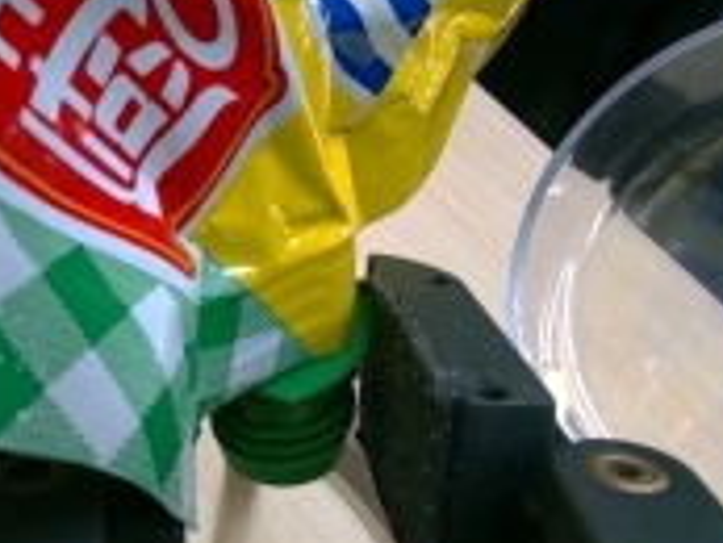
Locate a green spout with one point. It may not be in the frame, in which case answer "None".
[286, 419]

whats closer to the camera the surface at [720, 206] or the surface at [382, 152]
The closer one is the surface at [382, 152].

